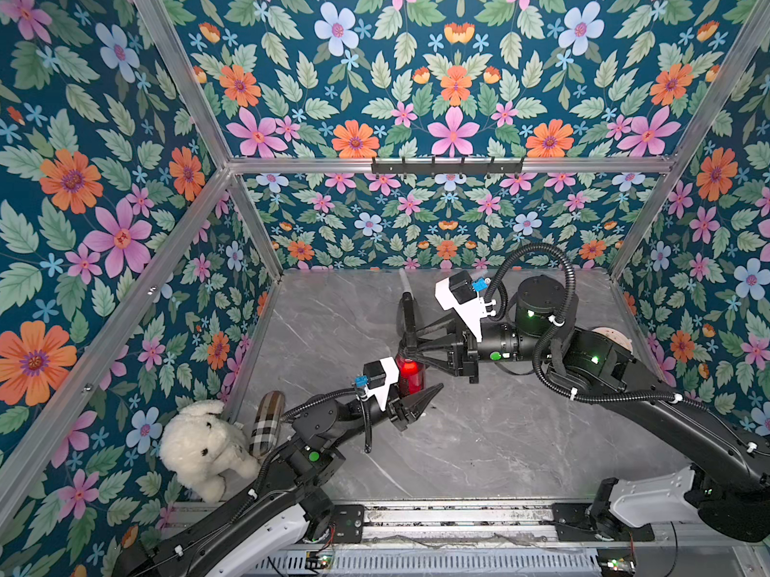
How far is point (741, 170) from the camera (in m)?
0.774
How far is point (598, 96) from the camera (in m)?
0.837
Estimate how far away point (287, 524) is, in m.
0.603
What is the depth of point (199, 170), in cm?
86.9
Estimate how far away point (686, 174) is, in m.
0.940
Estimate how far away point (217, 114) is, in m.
0.864
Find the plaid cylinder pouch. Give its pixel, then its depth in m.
(263, 439), 0.835 m
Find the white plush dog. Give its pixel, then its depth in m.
(199, 447), 0.677 m
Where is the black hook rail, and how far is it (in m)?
(403, 168), 0.930 m
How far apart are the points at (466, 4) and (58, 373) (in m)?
0.965
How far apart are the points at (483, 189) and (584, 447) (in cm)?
73.6
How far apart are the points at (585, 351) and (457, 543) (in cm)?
54.0
